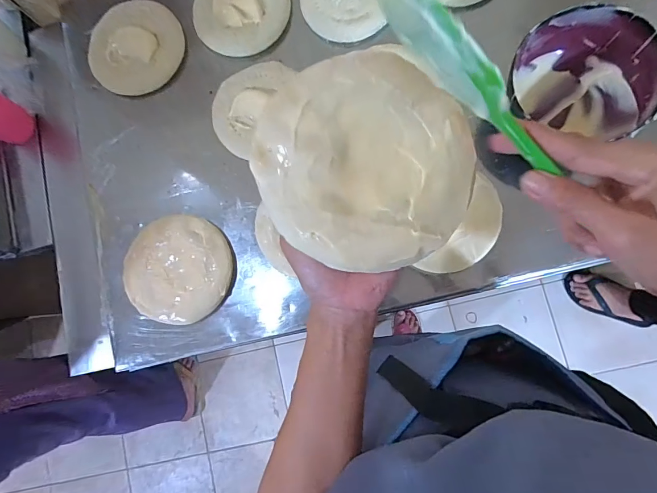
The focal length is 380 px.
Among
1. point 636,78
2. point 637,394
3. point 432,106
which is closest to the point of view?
point 432,106

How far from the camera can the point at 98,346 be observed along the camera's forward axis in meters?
0.61

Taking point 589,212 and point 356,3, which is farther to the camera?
point 356,3

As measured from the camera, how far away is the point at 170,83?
1.954ft

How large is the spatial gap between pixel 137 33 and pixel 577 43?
61.4cm

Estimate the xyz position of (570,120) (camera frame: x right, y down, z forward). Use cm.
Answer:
(31.6, -16.4, 49.5)

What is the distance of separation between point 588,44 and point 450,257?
0.32 meters

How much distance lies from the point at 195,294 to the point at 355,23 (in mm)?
456

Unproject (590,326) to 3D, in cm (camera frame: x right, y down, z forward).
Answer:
(75.2, 22.9, 108.3)

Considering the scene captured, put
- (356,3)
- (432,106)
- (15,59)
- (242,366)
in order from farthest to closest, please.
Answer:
(242,366) → (15,59) → (356,3) → (432,106)

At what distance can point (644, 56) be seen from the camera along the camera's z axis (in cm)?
44.3

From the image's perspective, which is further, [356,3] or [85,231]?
[85,231]

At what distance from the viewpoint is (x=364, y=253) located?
0.25m

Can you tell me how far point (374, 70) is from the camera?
0.818ft

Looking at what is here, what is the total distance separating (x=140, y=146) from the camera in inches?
23.02

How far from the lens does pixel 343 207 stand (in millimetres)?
244

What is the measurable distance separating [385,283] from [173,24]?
56.2 centimetres

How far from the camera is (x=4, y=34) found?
60.6cm

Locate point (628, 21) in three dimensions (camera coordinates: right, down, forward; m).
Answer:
(0.343, -0.257, 0.435)

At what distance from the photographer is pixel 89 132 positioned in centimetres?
57.4

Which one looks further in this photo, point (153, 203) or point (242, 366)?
point (242, 366)

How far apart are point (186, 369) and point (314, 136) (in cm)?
121.6

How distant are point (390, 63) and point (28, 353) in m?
1.75
